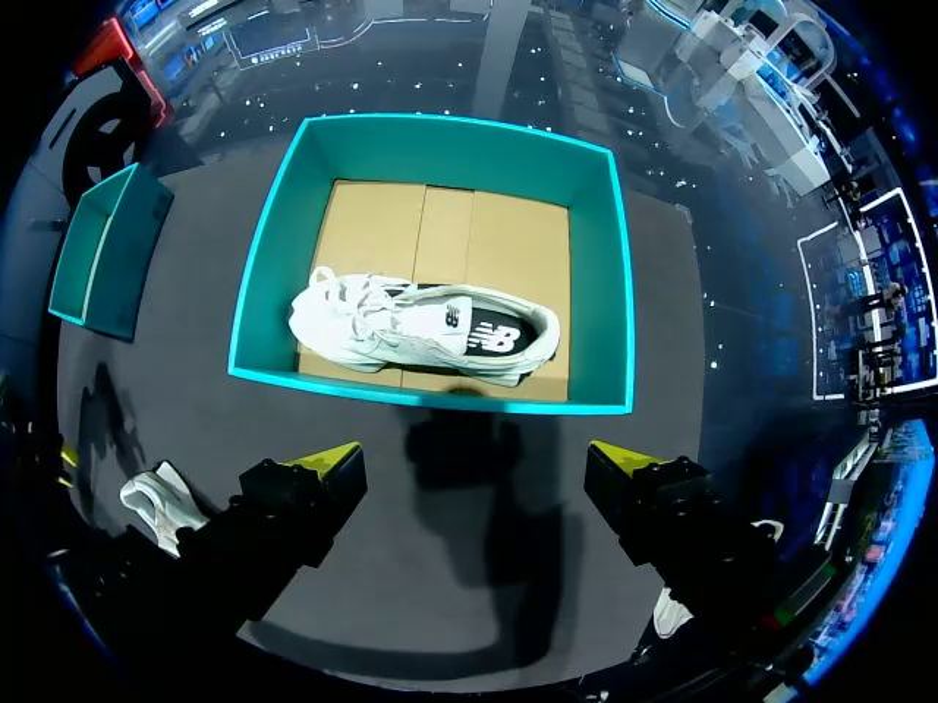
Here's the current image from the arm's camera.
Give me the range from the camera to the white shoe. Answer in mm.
roughly 279 millimetres

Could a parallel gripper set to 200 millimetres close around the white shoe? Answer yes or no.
yes

